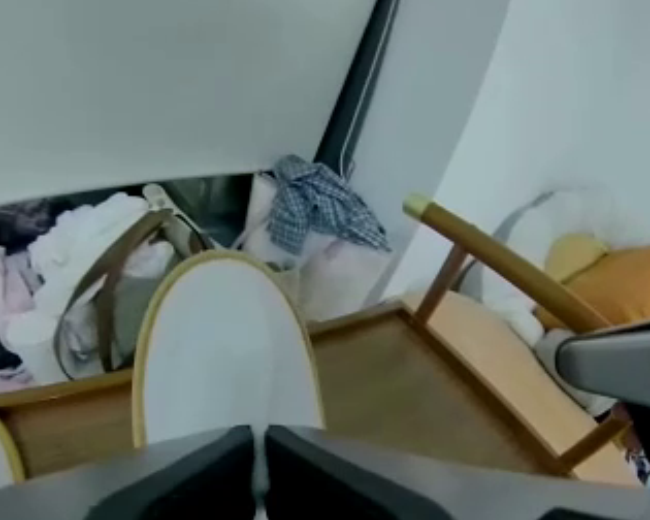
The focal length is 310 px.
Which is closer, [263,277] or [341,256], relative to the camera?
[263,277]

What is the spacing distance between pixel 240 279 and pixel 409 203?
256mm

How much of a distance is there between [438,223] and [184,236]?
1.197 ft

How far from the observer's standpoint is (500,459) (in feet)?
0.827

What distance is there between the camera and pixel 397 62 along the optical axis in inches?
24.11

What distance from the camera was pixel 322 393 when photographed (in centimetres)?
26.4

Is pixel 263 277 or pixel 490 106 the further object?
pixel 490 106

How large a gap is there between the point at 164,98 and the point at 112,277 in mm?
313

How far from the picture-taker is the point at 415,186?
63.6cm

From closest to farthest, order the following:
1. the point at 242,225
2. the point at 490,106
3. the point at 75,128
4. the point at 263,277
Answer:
the point at 263,277 → the point at 75,128 → the point at 490,106 → the point at 242,225

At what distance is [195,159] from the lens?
559 mm

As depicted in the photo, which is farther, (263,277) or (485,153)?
(485,153)

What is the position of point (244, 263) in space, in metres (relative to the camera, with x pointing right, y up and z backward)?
(-0.047, -0.002, -0.178)

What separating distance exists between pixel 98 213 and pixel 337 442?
1.662 ft

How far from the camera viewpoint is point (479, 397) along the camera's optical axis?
0.308 meters

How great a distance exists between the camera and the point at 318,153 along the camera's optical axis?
0.790 m

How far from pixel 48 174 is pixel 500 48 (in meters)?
0.786

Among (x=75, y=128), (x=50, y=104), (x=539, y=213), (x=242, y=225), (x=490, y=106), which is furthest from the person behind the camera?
(x=539, y=213)

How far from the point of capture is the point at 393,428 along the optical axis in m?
0.258

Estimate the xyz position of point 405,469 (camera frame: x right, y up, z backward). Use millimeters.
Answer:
(23, -53, -71)

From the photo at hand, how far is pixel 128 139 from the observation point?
0.445 meters

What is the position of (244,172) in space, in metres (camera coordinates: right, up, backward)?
(-0.175, 0.199, -0.665)

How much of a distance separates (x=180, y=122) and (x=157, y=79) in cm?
9.0
